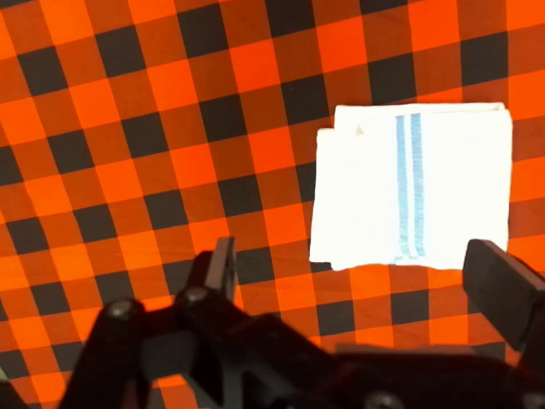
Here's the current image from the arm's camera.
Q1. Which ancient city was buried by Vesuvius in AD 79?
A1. Pompeii

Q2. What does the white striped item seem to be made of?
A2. It seems to be made of woven fabric.

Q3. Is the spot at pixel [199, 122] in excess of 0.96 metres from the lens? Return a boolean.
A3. False

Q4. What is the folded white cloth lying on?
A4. It is lying on an orange and black checkered surface.

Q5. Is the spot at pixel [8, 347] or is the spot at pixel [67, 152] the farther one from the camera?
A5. The spot at pixel [8, 347]

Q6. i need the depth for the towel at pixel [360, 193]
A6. 0.405 metres

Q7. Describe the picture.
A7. A folded white cloth with blue stripes lies on an orange and black checkered covering, with dark gripper parts along the bottom and right.

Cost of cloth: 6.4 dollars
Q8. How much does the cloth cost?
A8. The cloth costs 6.4 dollars.

